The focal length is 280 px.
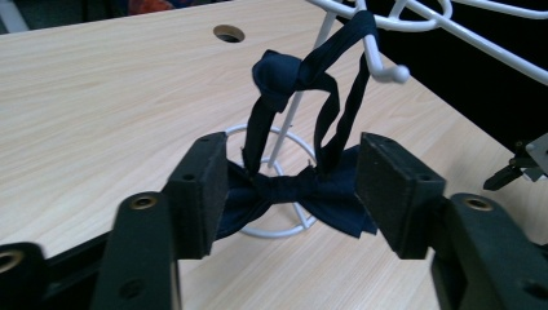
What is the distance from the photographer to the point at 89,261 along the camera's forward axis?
6.8 centimetres

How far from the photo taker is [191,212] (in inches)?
3.02

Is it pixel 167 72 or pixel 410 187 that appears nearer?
pixel 410 187

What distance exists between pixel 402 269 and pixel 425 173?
0.791 feet

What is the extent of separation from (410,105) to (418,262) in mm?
268

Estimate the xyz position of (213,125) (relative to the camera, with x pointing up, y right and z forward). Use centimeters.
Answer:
(3.4, -7.0, 32.4)

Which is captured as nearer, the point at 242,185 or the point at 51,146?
the point at 242,185

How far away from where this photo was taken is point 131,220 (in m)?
0.07

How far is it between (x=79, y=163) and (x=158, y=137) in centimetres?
7.4

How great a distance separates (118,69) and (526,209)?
0.56 meters

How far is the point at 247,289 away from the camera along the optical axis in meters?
0.23

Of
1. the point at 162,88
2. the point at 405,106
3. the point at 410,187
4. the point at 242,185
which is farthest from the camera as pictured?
the point at 405,106

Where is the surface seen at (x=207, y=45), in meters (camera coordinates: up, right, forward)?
(0.162, -0.099, 0.413)

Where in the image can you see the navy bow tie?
(294, 194)

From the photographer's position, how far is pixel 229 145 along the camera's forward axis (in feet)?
1.03

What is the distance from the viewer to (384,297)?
0.26m

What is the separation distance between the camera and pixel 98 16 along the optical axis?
1.47 meters

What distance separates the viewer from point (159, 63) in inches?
14.33
